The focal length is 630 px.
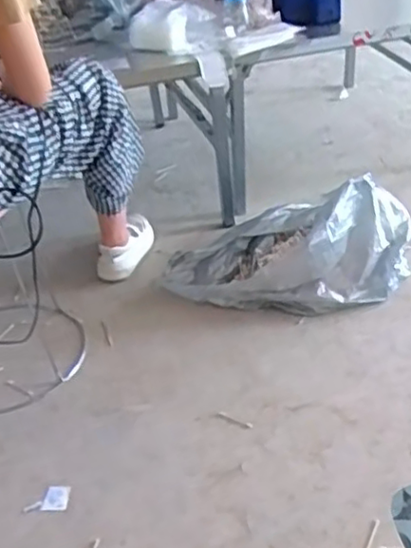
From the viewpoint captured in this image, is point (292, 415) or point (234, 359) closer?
point (292, 415)

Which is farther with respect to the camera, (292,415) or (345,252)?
(345,252)

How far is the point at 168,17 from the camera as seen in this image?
1566mm

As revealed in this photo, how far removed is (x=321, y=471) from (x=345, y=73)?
5.658ft

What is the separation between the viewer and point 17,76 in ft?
3.760

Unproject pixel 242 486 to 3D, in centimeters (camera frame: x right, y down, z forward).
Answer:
(6.7, 39.2, 113.3)

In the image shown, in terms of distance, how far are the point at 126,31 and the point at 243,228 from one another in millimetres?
527

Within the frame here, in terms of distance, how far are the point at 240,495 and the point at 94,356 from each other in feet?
1.642

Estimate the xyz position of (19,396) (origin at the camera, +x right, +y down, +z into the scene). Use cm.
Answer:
(-39.1, 26.3, 137.6)

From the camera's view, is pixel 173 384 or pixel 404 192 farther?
pixel 404 192

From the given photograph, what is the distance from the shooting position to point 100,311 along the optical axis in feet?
5.124

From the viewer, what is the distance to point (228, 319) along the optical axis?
153.2 centimetres

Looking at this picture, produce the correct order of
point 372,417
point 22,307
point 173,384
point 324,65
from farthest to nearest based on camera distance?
point 324,65, point 22,307, point 173,384, point 372,417

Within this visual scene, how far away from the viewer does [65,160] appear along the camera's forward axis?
51.93 inches

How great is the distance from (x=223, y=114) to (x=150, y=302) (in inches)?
21.66

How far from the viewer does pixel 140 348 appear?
4.809 ft

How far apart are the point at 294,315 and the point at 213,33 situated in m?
0.702

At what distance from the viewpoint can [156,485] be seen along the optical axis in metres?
1.163

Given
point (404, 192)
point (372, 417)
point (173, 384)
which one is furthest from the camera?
point (404, 192)

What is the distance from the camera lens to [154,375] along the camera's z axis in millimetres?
1393

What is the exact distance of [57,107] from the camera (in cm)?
124.8

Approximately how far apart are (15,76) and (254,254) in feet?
2.210

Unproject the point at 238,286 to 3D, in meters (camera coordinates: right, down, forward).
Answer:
(0.079, 0.031, 1.494)
